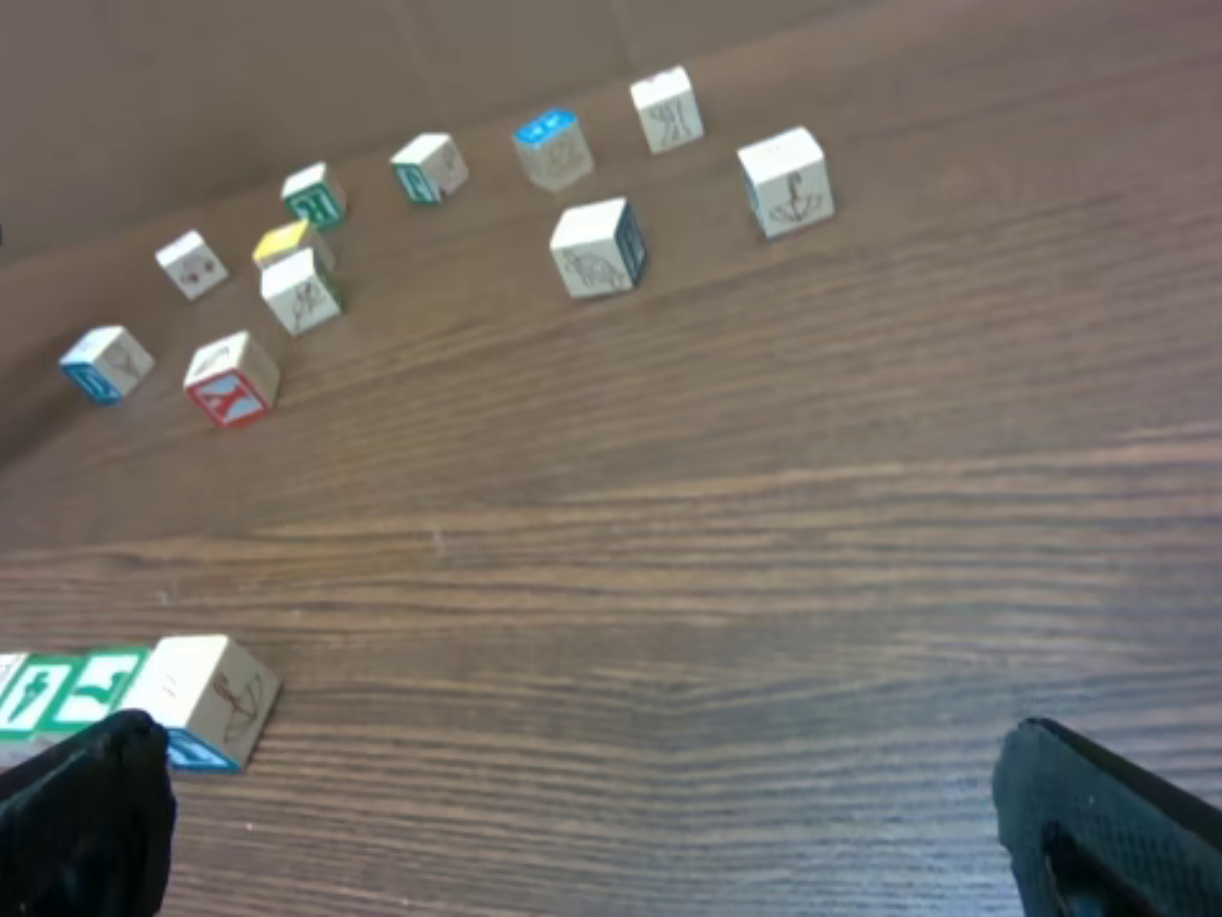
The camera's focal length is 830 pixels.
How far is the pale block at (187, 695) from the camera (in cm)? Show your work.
Physical span: about 4.0 cm
Edge pixels: (143, 670), (258, 736)
Span in pixels = sqrt((258 - 143)^2 + (736 - 670)^2) = 133 px
Distance from the camera = focal length * physical span / span in pixels = 830 * 4.0 / 133 = 25.0 cm
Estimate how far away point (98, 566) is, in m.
0.363
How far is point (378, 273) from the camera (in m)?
0.469
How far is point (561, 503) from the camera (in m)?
0.287
